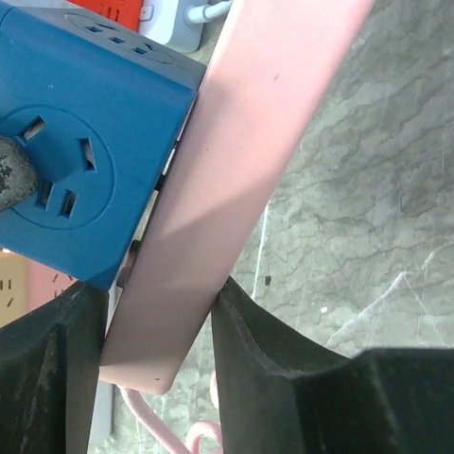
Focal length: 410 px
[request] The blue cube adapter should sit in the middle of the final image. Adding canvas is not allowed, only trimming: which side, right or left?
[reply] right
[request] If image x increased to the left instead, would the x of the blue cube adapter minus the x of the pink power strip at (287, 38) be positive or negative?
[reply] positive
